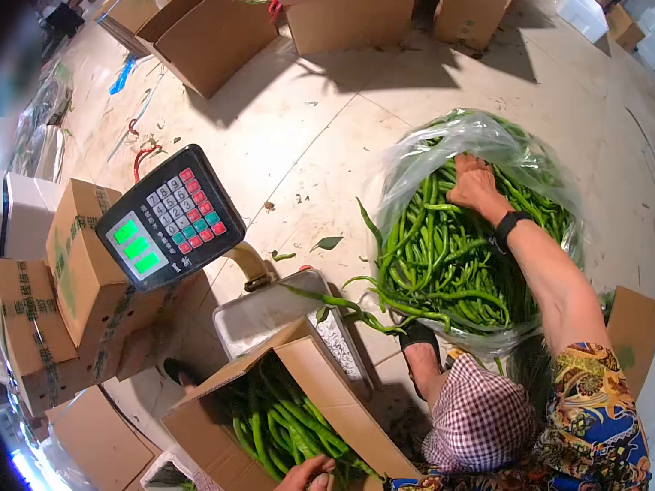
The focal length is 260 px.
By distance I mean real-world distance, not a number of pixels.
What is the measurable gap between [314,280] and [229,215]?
27.1 centimetres

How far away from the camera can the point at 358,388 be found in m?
0.52

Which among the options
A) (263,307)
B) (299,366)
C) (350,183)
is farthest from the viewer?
(350,183)

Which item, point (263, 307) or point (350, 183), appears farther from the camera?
point (350, 183)

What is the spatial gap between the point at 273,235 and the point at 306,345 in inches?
16.25

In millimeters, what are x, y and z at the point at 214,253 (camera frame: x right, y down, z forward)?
(-164, 11, 357)

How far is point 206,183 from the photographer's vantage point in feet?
1.01

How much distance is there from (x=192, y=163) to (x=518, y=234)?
0.43 meters

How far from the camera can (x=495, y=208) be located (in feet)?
1.10

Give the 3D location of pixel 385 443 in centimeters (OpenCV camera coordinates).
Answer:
(6.8, 26.3, 26.9)

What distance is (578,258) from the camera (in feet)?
1.19

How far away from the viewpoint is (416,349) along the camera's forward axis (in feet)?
1.82

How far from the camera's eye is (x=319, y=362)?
286 millimetres

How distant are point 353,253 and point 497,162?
39.3 centimetres

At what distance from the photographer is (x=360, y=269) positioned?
625 millimetres

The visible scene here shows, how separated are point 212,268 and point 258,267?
6.83 inches

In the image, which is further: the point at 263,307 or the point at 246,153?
the point at 246,153

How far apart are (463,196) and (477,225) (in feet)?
0.29

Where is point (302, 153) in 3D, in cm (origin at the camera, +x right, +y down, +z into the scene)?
(-7.1, -24.3, 66.6)

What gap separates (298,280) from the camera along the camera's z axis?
0.56 meters

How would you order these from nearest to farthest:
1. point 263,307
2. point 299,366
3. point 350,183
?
point 299,366, point 263,307, point 350,183

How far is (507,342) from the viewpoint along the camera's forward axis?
479 millimetres
